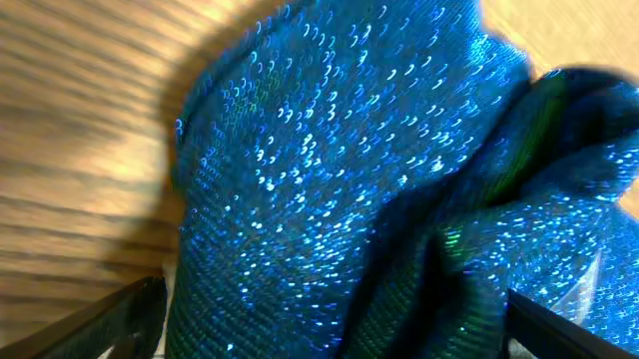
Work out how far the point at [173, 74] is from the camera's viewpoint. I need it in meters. The camera is 0.098 meters from the point at [173, 74].
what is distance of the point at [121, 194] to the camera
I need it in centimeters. It's roughly 9.6 centimeters from the lens.
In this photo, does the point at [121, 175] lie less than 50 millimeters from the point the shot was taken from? Nope
